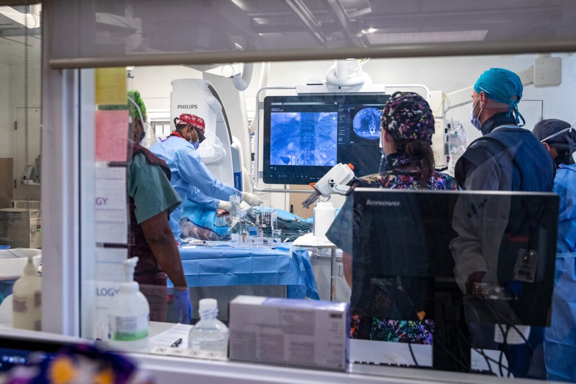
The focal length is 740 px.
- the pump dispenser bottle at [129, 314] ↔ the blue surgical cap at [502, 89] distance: 1.43 metres
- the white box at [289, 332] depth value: 1.66 metres
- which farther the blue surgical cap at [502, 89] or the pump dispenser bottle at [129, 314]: the blue surgical cap
